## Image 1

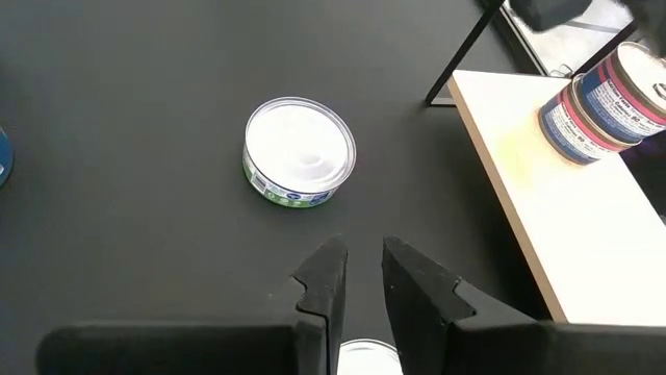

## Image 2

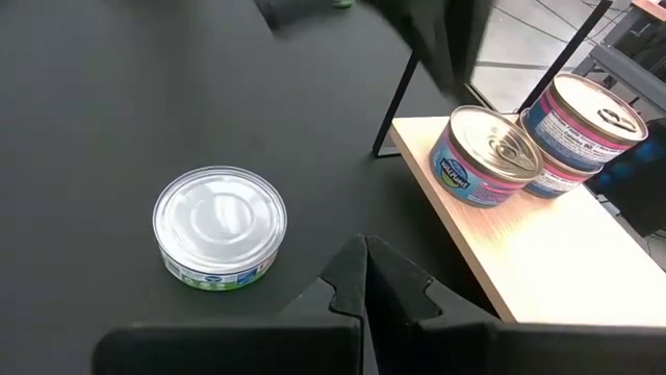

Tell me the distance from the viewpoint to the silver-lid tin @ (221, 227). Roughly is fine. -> 22 cm
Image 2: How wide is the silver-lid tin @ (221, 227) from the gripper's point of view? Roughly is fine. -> 8 cm
